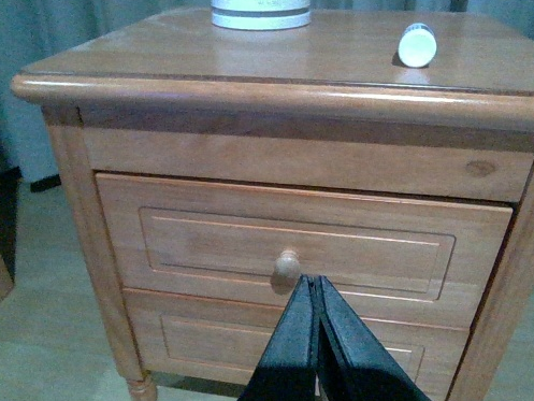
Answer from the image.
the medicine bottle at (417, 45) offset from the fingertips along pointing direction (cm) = 29.3
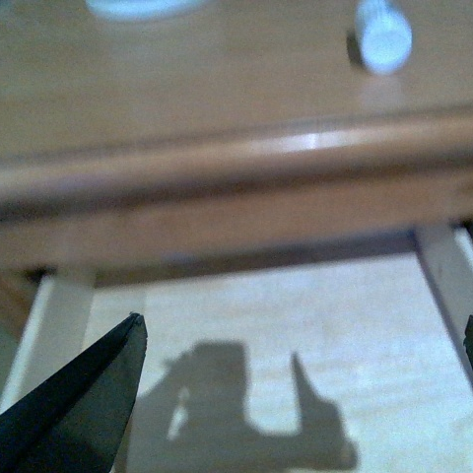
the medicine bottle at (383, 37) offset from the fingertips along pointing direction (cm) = 16.1
